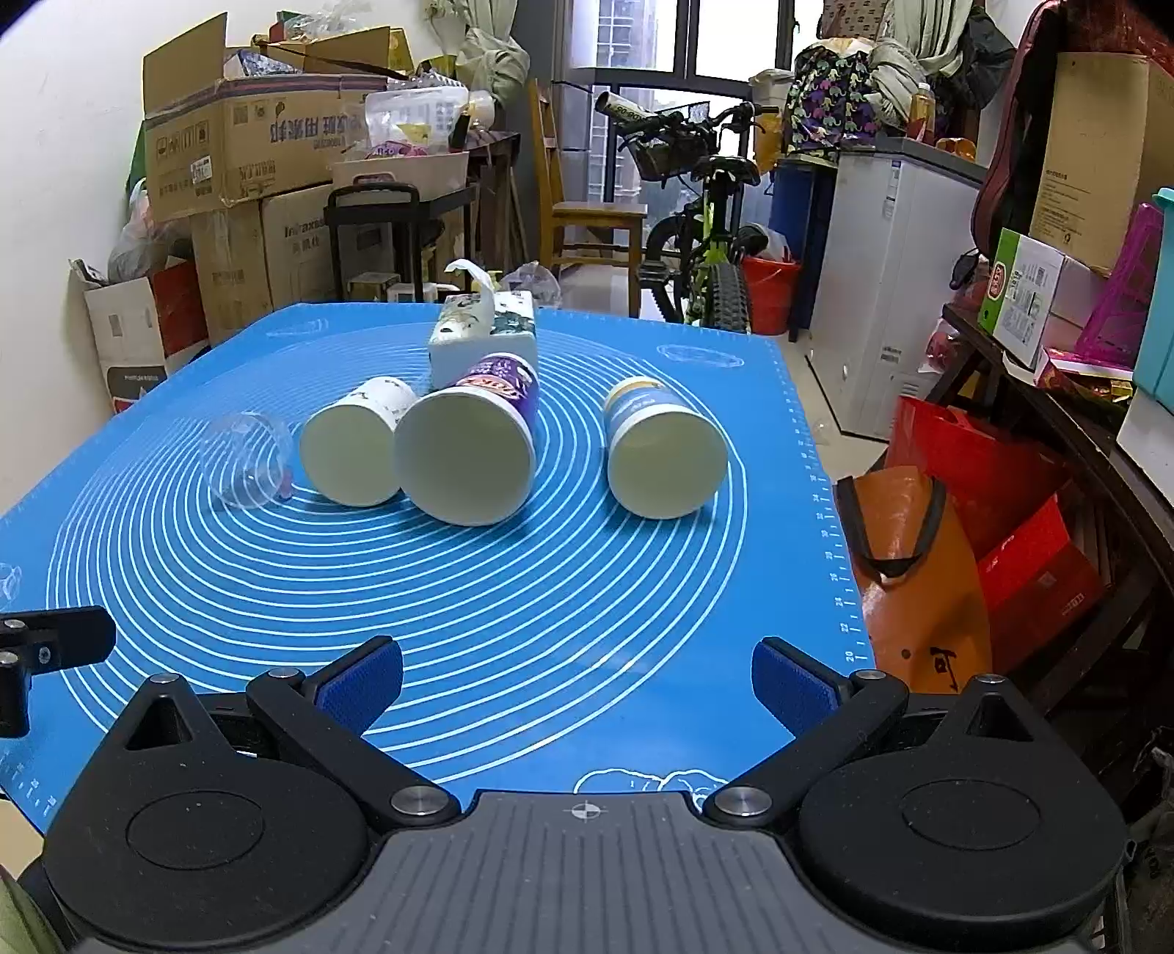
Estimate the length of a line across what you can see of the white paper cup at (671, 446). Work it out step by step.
True span ≈ 6.7 cm
Edge pixels: (607, 450), (725, 443)
Span in pixels = √((725 − 607)² + (450 − 443)²) = 118 px
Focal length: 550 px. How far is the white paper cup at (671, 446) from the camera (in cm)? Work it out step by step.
Depth = focal length × true span / span in pixels = 550 × 6.7 / 118 = 31.2 cm
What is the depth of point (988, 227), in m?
0.793
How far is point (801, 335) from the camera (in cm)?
189.6
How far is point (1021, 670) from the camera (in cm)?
59.9
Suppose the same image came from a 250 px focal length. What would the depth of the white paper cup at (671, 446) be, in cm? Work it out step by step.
Depth = focal length × true span / span in pixels = 250 × 6.7 / 118 = 14.2 cm
